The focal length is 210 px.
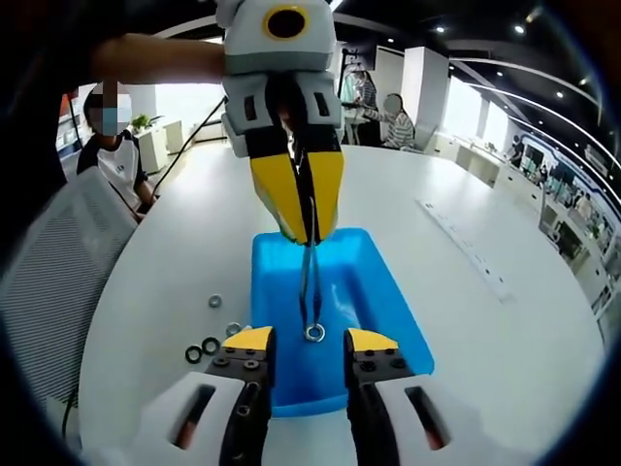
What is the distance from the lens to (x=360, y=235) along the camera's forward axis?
222mm

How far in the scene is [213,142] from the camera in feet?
11.707

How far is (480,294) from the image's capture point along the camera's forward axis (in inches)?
8.40

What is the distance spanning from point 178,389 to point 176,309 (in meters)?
0.173

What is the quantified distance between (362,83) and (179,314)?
2187 mm

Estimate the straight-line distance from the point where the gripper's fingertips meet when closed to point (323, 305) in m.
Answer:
0.078

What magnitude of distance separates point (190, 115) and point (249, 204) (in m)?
4.486

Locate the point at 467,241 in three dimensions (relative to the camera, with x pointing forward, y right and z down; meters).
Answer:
(0.309, 0.295, 0.007)

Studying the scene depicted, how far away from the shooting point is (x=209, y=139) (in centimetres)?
363.8

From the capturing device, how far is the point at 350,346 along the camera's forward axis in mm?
84

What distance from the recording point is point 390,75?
9.674ft

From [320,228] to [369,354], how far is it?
0.209 feet

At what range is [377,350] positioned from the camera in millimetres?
77

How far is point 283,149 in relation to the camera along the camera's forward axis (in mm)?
100

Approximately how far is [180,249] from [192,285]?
0.075 meters

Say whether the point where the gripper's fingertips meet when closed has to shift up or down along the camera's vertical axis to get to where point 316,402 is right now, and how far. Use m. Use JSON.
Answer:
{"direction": "down", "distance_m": 0.033}

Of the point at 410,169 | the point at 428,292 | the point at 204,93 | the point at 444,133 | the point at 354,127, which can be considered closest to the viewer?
the point at 428,292

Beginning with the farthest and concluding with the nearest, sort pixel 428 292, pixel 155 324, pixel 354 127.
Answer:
pixel 354 127 → pixel 428 292 → pixel 155 324

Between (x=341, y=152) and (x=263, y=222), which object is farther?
(x=263, y=222)

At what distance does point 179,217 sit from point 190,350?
247 mm

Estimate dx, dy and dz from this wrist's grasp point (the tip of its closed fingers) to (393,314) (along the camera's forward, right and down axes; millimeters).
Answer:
(34, 67, 5)

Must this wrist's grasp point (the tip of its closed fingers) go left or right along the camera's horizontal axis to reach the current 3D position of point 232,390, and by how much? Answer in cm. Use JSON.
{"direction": "left", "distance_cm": 3.1}

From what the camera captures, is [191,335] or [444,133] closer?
[191,335]

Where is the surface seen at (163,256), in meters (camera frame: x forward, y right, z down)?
(0.234, -0.210, 0.027)

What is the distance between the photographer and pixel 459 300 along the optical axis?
0.208 m

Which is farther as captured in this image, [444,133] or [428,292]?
[444,133]

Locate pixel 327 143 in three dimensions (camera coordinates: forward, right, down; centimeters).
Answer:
(10.7, 0.9, -5.3)
